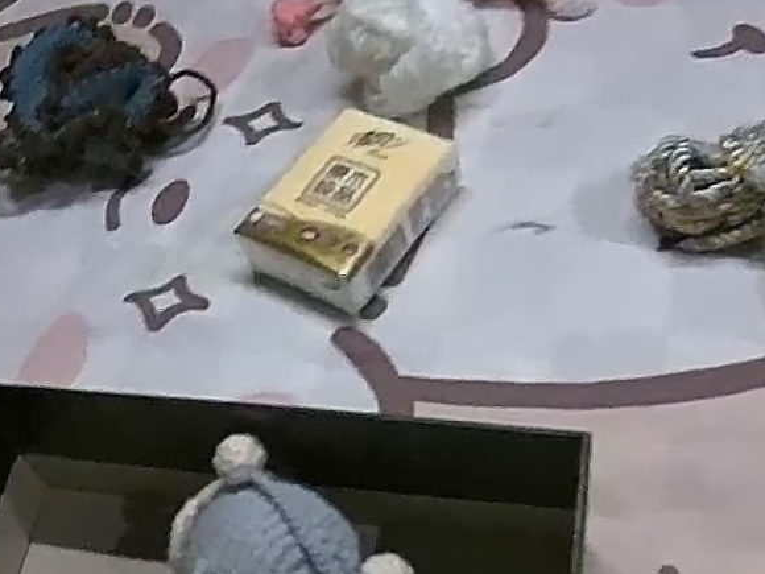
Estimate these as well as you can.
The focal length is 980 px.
Query: Estimate the camera's range to the box seen at (367, 188). A rough figure will do. Don't use digits.
Result: thirty-six centimetres
Query: Does the box seen at (367, 188) surpass 13 centimetres in width? Write 1 for yes and 0 for no.
Result: 0
